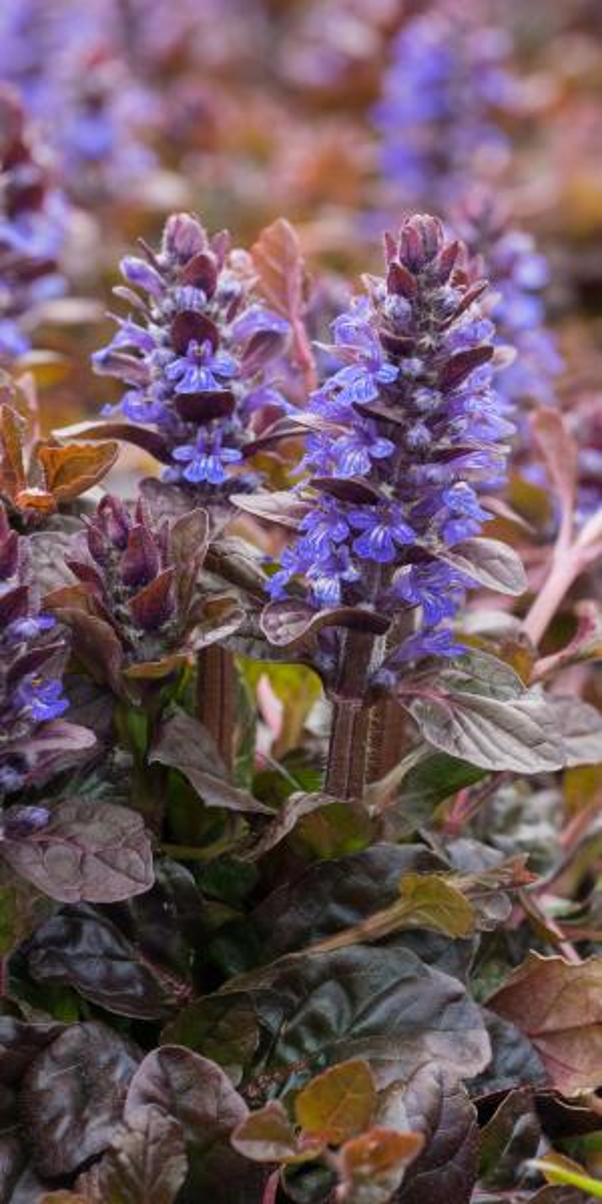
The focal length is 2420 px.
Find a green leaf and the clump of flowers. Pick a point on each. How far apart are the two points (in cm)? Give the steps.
Green leaf: pixel (362, 1012), depth ≈ 45.2 cm
Clump of flowers: pixel (404, 442), depth ≈ 42.5 cm
Difference across the image ≈ 10.5 cm
Depth difference = 45.2 - 42.5 = 2.7 cm
Distance = sqrt(difference across the image^2 + depth difference^2) = sqrt(10.5^2 + 2.7^2) = 10.8 cm
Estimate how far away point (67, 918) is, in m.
0.45
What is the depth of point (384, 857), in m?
0.46
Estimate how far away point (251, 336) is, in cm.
47.2
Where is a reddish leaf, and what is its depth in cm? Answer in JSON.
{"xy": [279, 267], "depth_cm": 50.5}
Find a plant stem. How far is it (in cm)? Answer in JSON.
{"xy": [350, 719], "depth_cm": 44.7}
